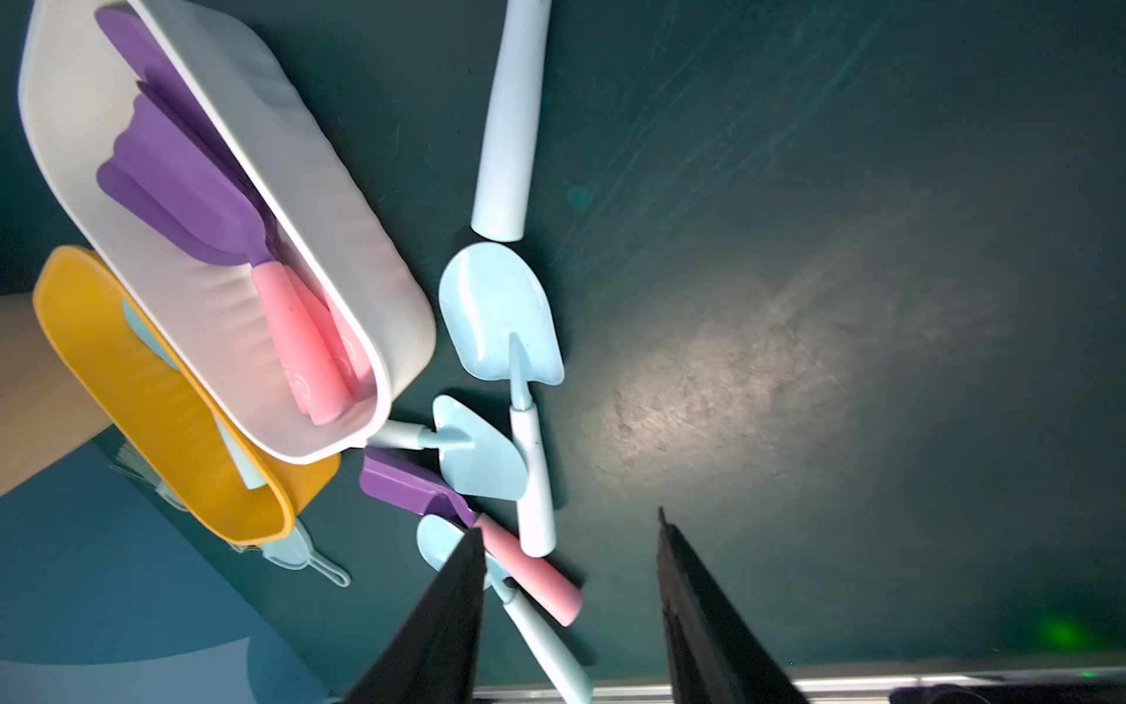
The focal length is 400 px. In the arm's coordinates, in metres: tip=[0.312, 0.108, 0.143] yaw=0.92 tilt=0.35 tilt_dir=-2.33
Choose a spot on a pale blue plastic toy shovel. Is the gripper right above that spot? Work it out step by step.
Pale blue plastic toy shovel: at (440, 536)
Where the gripper would land: (652, 332)
Error right in the image ~ -0.157 m
Error up in the image ~ -0.197 m
Image right, in the arm's axes = (cos(yaw), sin(yaw)) = (cos(0.92), sin(0.92)) = (0.606, 0.796)
Image up, in the arm's axes = (-sin(yaw), cos(yaw)) = (-0.796, 0.606)
Move = error right * image right + error up * image up = -0.157 * (0.606, 0.796) + (-0.197) * (-0.796, 0.606) = (0.062, -0.244) m
Target = tip + move = (0.312, 0.108) + (0.062, -0.244) = (0.374, -0.136) m
Length of the move = sqrt(0.062**2 + (-0.244)**2) = 0.252 m
Lined up (within 0.02 m)? 0.252 >= 0.02, so no
